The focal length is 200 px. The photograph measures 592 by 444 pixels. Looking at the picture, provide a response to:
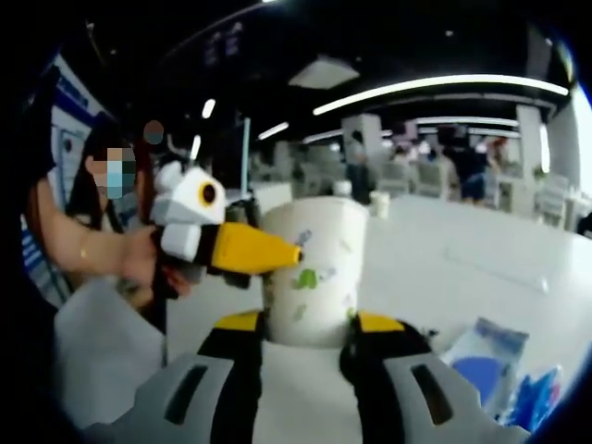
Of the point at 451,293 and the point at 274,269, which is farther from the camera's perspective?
the point at 451,293

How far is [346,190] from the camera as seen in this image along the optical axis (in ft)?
1.24

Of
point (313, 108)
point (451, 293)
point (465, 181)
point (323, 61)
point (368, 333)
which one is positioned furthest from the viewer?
point (313, 108)

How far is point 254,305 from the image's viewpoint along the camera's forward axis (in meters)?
0.32

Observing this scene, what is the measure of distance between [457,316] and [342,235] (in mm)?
276

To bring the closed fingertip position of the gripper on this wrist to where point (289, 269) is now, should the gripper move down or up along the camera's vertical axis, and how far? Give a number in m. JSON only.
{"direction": "up", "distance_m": 0.032}

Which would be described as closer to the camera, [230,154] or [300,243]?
[300,243]

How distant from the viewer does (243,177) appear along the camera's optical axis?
21.64 inches

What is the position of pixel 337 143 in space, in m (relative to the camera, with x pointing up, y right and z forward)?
(2.428, 0.967, 5.421)

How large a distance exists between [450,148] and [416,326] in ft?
10.71

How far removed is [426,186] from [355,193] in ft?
5.17

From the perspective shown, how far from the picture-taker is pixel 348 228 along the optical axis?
105mm

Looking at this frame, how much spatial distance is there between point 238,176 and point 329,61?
2869mm

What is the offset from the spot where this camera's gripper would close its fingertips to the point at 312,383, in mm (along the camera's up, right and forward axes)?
(-126, -2, 45)

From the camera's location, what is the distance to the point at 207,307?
318mm

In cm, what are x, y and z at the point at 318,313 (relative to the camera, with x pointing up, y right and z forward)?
(-4.5, 0.7, 9.4)

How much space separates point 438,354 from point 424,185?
2567mm

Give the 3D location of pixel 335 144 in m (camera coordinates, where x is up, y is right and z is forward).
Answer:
(2.383, 0.906, 5.394)

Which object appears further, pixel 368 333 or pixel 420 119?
pixel 420 119

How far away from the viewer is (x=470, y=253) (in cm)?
35.3

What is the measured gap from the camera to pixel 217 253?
3.99 inches

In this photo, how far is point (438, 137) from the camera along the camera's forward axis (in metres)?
2.42

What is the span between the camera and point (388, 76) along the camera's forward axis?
9.221 feet

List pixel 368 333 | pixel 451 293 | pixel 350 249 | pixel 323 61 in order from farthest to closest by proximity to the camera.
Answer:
pixel 323 61, pixel 451 293, pixel 350 249, pixel 368 333

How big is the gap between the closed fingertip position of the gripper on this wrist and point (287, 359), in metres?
0.15

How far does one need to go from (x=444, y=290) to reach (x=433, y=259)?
4.59 inches

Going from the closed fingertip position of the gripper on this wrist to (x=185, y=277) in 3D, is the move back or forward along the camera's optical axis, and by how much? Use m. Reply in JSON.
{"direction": "forward", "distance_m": 0.037}
